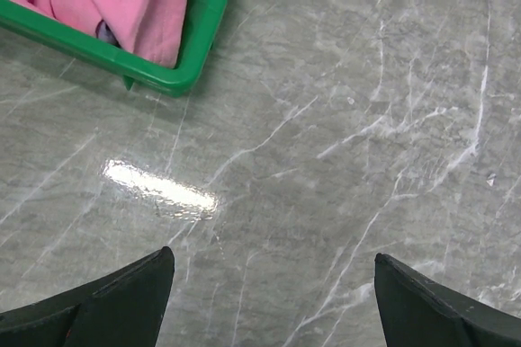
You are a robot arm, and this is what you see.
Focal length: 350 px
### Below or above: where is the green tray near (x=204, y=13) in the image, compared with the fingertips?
Above.

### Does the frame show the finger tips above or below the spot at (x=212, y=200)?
Below.

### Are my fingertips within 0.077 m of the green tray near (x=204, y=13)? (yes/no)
No.

